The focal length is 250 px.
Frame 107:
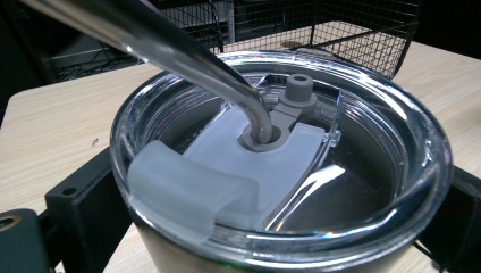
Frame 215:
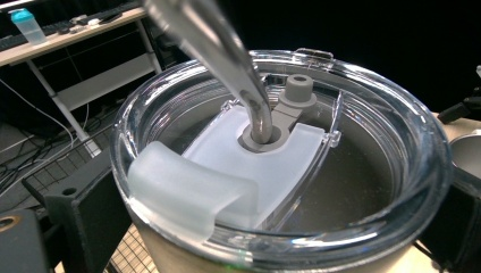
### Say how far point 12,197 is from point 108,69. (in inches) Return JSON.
{"answer_in": 39.4}

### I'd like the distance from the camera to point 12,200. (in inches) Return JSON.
{"answer_in": 56.7}

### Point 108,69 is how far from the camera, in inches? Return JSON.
{"answer_in": 70.5}

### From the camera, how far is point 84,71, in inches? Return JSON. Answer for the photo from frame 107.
{"answer_in": 75.8}

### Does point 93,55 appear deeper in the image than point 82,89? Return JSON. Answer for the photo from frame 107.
{"answer": true}

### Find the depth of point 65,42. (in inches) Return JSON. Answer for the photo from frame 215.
{"answer_in": 48.6}

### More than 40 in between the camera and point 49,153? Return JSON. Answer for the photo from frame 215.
{"answer": true}

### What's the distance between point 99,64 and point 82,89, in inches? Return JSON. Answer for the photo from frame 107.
{"answer_in": 74.7}

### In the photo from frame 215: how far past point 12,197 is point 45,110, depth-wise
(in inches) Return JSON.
{"answer_in": 9.9}

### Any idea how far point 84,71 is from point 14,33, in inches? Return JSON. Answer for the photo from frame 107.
{"answer_in": 29.5}

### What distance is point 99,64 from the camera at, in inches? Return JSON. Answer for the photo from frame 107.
{"answer_in": 79.7}

